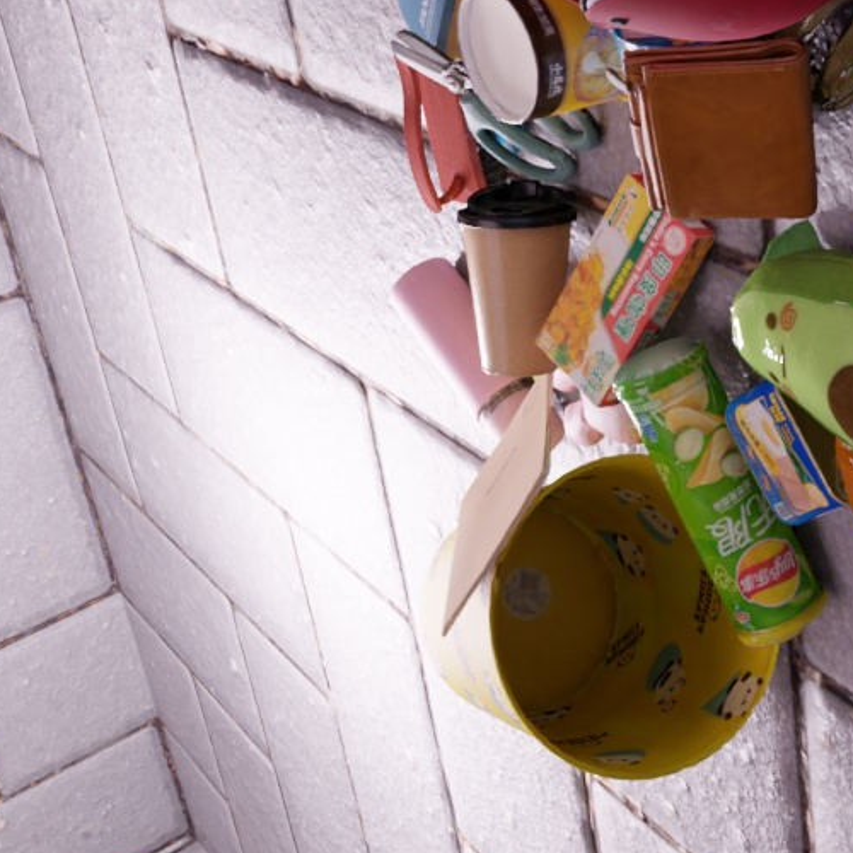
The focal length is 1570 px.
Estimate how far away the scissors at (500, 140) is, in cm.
114.6
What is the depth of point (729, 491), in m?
1.063
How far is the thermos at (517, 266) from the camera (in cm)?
120.6
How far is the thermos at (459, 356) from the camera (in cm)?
137.9
